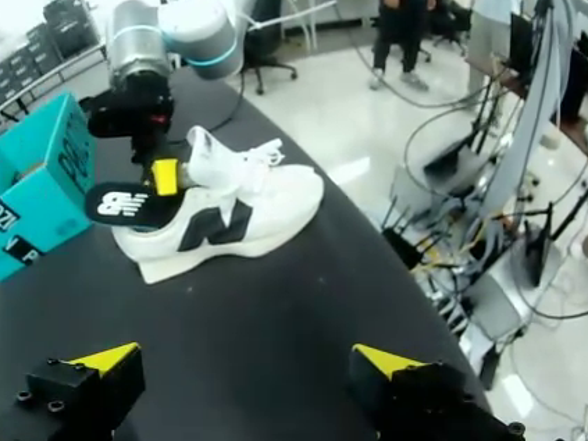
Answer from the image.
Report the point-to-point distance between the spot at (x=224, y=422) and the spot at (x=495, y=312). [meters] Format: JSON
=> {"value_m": 0.967}
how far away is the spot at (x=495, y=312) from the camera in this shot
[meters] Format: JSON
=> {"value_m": 0.814}
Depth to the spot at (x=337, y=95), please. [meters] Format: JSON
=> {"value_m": 2.145}
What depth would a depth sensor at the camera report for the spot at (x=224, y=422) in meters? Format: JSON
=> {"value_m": 0.258}
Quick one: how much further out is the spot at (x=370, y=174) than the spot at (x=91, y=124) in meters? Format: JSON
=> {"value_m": 1.288}
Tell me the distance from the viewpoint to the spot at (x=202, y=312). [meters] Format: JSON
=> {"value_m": 0.342}
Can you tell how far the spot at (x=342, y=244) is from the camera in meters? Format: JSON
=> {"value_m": 0.398}
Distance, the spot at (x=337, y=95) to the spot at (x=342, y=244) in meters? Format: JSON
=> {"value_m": 2.038}
